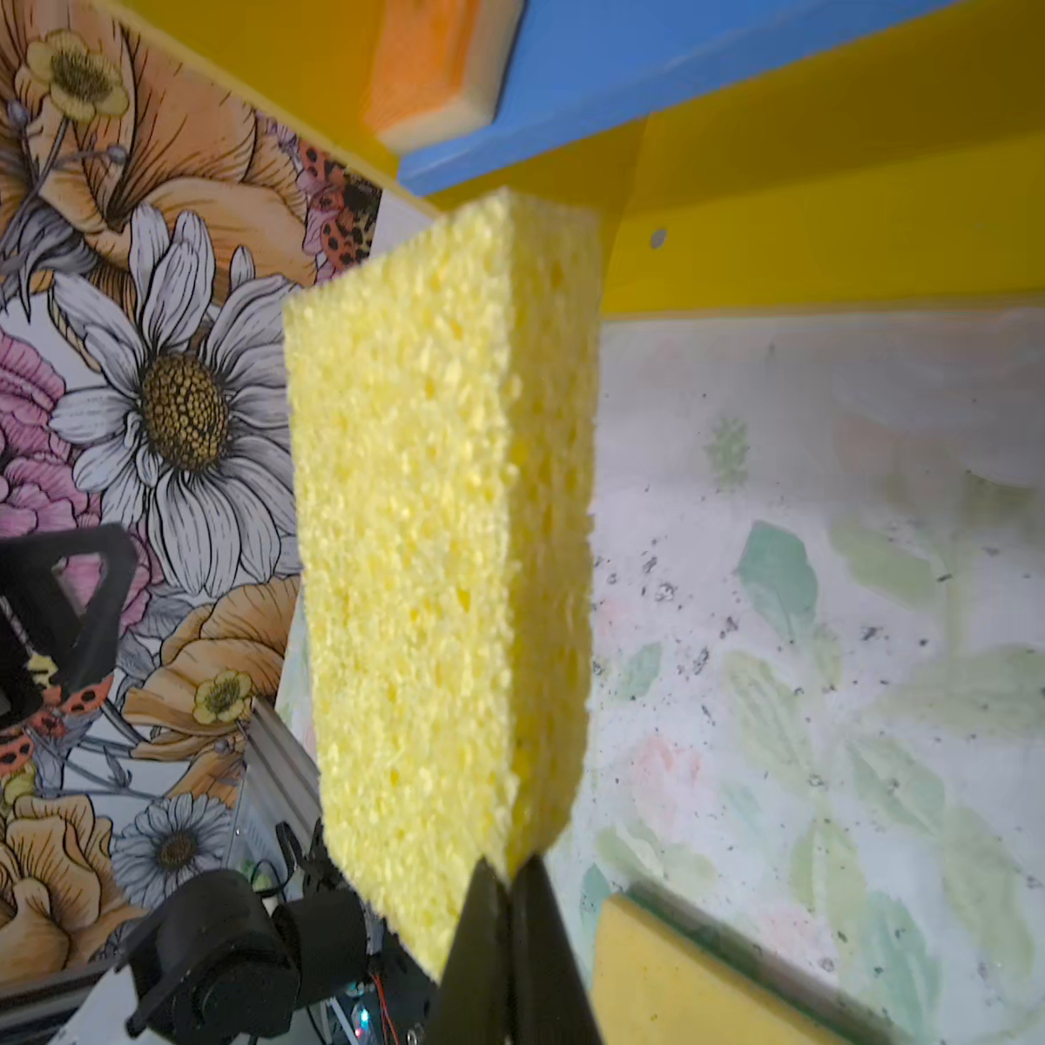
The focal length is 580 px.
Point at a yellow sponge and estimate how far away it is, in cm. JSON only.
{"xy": [441, 350], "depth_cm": 8.3}
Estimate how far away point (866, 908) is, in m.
0.211
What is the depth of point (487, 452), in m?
0.077
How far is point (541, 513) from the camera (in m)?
0.079
